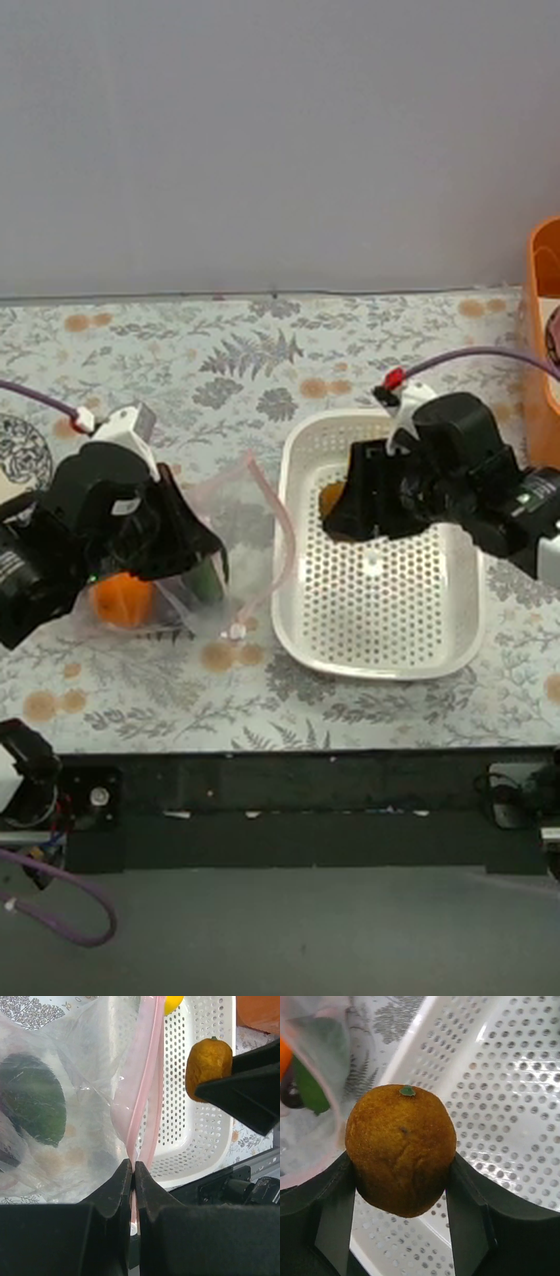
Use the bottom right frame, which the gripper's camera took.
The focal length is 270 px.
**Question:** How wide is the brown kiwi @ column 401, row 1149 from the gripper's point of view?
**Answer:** About 2.0 in

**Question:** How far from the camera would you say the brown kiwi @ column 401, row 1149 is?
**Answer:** About 4.4 in

